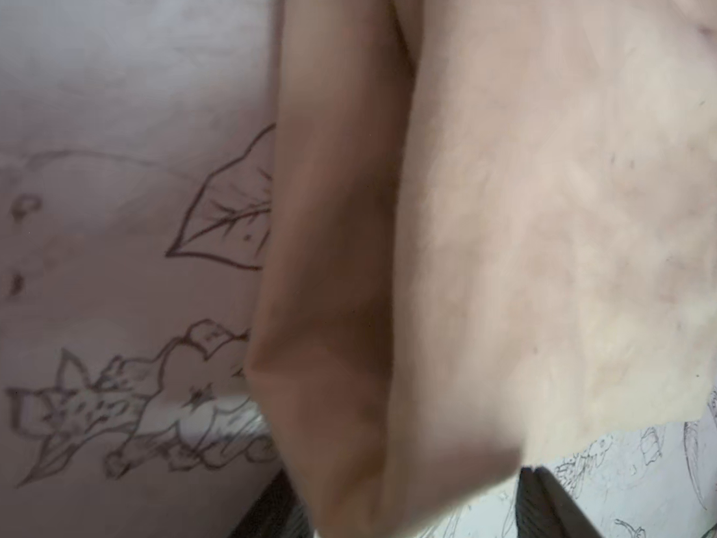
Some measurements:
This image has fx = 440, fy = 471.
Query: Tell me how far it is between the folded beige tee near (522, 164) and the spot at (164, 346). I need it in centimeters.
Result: 7.2 centimeters
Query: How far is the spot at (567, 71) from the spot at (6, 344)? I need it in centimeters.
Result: 10.4 centimeters
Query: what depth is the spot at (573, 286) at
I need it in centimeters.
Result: 9.9 centimeters
